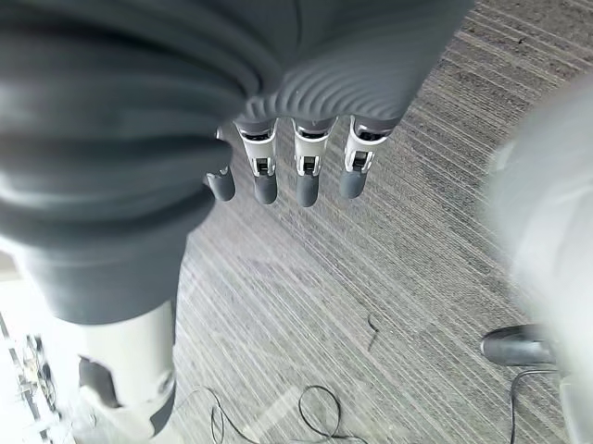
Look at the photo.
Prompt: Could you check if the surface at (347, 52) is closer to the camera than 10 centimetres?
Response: yes

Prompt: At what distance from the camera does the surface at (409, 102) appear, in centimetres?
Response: It's about 10.7 centimetres away.

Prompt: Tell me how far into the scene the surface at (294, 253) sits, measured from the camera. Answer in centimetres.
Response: Depth: 76.9 centimetres.

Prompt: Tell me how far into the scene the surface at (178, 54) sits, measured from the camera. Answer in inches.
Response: 1.9 inches.

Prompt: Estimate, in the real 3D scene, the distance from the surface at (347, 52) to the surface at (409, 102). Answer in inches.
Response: Just about 1.9 inches.

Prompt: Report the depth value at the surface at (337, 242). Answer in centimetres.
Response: That's 69.6 centimetres.

